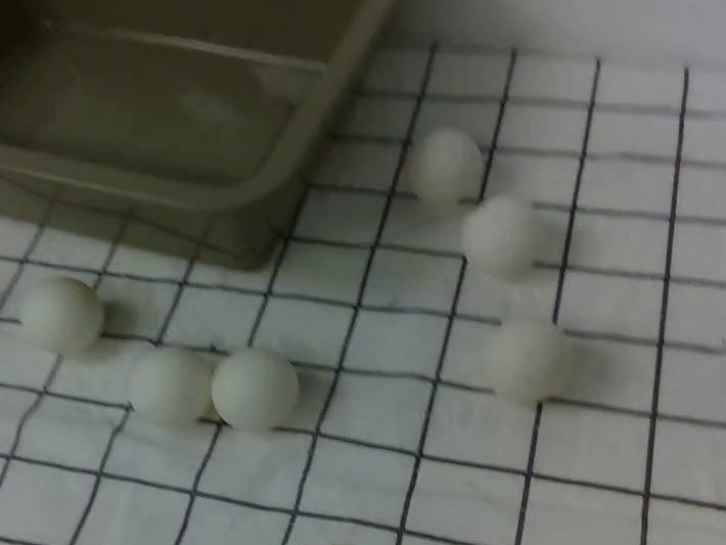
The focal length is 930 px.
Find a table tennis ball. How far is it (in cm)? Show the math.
Location: (62, 316)
Opposite edges: (21, 302), (103, 329)
Size in the image = √((103 − 21)² + (329 − 302)²) = 86 px
True size ≈ 4.1 cm
Distance = focal length × true size ÷ size in the image = 930 × 4.1 ÷ 86 = 44.3 cm
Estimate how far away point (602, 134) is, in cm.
51.6
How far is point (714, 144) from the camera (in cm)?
50.1
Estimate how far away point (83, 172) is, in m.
0.424
